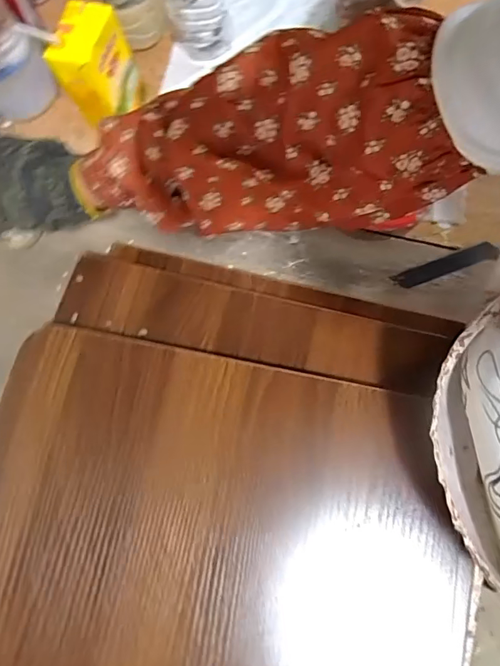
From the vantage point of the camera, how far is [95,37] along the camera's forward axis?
1.209 ft

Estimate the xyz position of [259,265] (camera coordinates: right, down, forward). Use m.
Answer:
(0.009, -0.065, 0.426)

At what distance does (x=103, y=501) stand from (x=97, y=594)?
5.9 cm

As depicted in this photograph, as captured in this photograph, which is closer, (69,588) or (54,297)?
(69,588)

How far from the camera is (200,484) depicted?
0.347m

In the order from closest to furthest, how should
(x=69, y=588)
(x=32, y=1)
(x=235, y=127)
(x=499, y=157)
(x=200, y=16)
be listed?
(x=499, y=157)
(x=235, y=127)
(x=69, y=588)
(x=200, y=16)
(x=32, y=1)

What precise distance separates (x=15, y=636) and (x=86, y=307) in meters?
0.237

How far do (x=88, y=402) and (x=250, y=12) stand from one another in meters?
0.452

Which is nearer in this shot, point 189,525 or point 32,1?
point 189,525

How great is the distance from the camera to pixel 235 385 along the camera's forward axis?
35.8cm

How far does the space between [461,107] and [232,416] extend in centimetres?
25.4

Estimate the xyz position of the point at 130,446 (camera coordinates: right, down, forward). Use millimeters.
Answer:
(-90, 83, 354)

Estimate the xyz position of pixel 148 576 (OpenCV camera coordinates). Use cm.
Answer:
(-7.0, 16.6, 33.6)

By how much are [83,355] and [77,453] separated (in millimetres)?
74

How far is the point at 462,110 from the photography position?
0.189m

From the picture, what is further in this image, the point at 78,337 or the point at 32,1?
the point at 32,1

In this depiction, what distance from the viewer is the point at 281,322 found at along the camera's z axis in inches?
15.22

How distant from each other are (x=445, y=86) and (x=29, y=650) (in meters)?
0.424

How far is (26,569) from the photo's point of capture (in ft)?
1.126

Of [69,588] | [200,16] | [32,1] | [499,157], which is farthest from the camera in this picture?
[32,1]

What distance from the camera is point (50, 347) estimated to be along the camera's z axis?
1.229 feet

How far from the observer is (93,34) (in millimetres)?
368

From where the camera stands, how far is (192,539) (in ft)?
1.110
